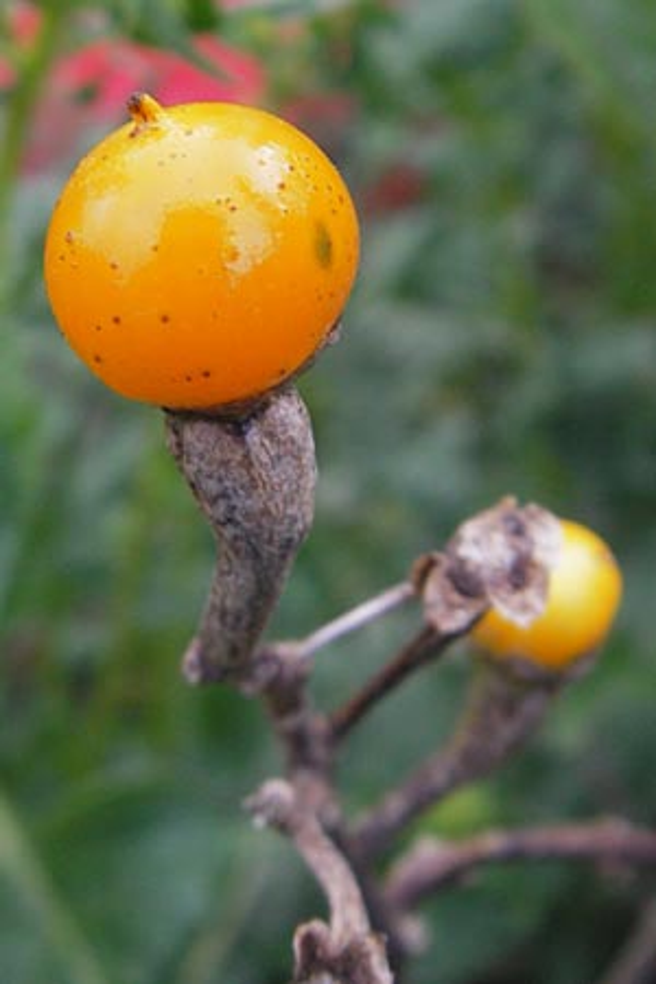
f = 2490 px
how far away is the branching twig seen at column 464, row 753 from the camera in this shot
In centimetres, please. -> 13.1 centimeters
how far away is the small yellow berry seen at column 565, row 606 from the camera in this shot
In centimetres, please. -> 12.4 centimeters
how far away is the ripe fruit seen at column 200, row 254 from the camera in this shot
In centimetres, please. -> 9.1 centimeters
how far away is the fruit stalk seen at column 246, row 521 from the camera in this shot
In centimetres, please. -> 10.3 centimeters
